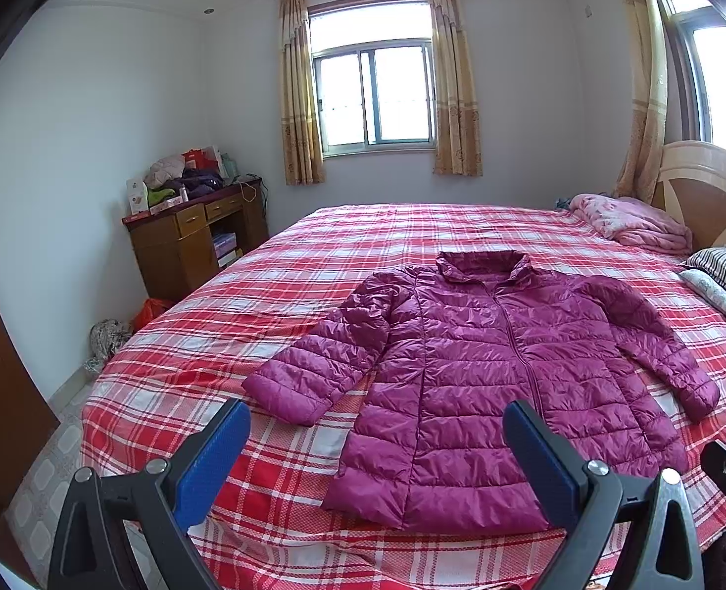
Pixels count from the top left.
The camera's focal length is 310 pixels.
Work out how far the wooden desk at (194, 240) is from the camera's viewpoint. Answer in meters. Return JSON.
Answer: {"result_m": 1.79}
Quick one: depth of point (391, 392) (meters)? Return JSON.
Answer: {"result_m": 0.36}
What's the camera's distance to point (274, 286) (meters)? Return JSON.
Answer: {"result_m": 0.74}
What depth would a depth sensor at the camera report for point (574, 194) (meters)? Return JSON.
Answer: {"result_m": 1.97}
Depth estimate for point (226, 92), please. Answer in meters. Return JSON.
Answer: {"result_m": 2.23}
